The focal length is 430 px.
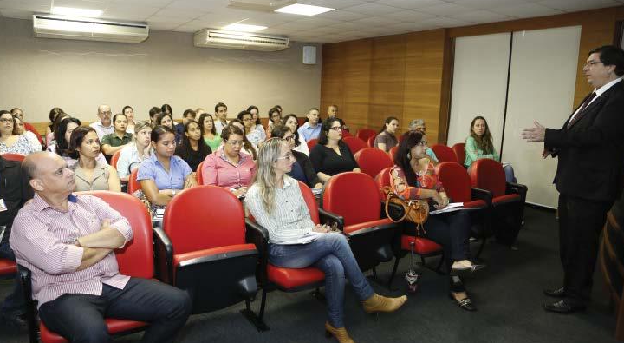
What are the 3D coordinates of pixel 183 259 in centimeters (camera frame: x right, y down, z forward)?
(-70, 48, 236)

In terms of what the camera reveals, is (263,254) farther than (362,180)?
No

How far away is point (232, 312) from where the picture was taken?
3097 mm

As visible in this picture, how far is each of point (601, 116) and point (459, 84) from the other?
509cm

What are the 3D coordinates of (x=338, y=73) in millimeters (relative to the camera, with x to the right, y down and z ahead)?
(651, -2409, 10632)

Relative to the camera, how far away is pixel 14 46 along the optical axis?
7.74m

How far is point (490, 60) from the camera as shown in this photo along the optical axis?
289 inches

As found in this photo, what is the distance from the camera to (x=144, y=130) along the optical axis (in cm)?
423

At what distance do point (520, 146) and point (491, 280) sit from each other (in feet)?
12.6

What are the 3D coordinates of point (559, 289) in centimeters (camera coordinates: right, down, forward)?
(200, 95, 349)

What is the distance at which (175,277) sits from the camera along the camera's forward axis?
2.35 metres

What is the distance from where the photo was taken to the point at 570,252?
322 centimetres

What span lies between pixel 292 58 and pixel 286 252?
8683mm

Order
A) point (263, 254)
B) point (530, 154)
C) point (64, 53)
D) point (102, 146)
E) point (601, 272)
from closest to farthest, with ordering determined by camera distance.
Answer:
point (263, 254) → point (601, 272) → point (102, 146) → point (530, 154) → point (64, 53)

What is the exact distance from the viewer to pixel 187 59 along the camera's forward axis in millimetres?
9400

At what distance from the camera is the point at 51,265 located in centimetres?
193

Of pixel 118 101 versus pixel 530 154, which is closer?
pixel 530 154

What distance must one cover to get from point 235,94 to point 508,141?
6.02 metres

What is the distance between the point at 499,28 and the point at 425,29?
1.40 meters

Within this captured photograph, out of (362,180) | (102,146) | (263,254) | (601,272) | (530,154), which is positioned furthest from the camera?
(530,154)

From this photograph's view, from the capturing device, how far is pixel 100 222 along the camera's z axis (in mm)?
2244

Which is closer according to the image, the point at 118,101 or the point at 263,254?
the point at 263,254

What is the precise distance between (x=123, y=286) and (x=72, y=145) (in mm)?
1682
